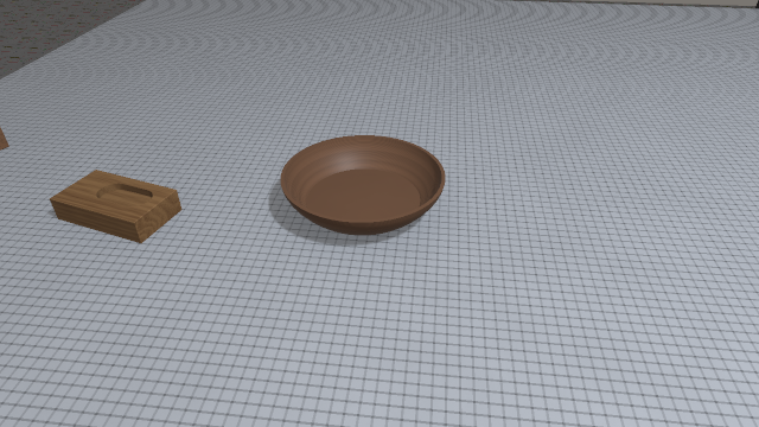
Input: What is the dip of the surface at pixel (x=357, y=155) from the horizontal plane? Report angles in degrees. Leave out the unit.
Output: 51
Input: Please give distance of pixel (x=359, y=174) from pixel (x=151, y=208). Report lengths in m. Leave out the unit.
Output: 0.183
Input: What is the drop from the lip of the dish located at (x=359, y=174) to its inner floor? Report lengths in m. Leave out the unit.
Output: 0.025
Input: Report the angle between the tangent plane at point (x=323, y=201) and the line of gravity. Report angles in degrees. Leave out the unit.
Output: 90
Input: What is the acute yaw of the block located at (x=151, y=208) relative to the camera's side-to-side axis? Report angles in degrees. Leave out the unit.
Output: 22
